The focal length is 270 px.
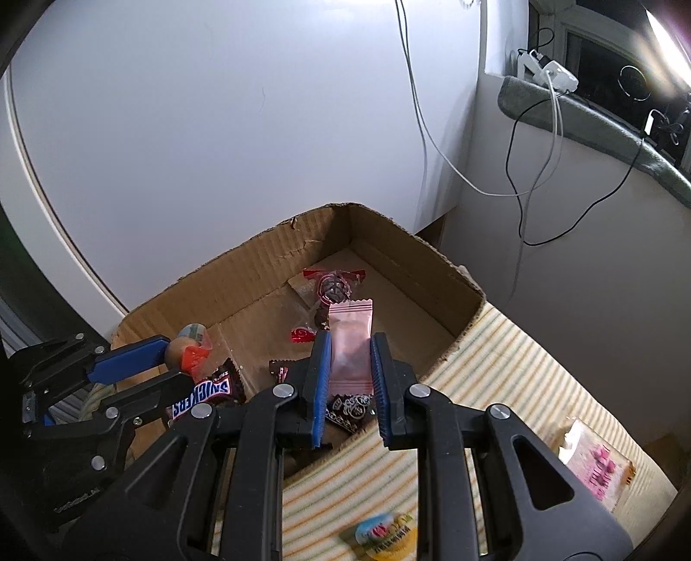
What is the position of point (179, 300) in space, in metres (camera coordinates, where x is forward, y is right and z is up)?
(0.195, -0.143, -0.024)

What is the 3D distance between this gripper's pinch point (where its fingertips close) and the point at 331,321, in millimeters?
15

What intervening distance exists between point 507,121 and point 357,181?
31.5cm

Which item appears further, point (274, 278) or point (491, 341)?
point (274, 278)

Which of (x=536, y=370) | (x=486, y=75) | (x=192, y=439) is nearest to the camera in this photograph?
(x=192, y=439)

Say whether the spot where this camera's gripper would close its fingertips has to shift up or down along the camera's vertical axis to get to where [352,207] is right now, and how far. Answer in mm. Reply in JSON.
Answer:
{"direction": "up", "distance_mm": 99}

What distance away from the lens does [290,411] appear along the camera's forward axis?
0.072 metres

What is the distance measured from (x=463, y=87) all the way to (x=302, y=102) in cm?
31.3

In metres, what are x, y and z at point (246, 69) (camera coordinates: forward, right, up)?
(0.162, -0.083, 0.168)

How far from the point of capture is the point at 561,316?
1.449ft

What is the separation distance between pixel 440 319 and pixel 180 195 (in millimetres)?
251

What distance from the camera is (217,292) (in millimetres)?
217

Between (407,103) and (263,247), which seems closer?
(263,247)

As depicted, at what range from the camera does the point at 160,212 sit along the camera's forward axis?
0.608 feet

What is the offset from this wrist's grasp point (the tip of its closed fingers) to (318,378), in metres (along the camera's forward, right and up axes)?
(-0.044, -0.011, 0.001)

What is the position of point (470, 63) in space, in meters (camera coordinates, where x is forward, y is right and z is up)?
(0.315, 0.214, 0.362)

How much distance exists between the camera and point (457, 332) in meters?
0.205

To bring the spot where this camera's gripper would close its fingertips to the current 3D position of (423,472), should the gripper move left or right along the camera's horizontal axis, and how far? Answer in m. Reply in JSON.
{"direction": "right", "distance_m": 0.019}

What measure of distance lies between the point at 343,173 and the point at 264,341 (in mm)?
210

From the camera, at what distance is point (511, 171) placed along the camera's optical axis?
0.404 meters

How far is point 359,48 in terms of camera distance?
20.8cm

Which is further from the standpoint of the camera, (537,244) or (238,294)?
(537,244)

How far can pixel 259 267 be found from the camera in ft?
0.769

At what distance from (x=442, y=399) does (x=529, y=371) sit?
0.573ft

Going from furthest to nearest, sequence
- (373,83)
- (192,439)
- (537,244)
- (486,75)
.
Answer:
(537,244) → (486,75) → (373,83) → (192,439)

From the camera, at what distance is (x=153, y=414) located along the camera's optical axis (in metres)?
0.085
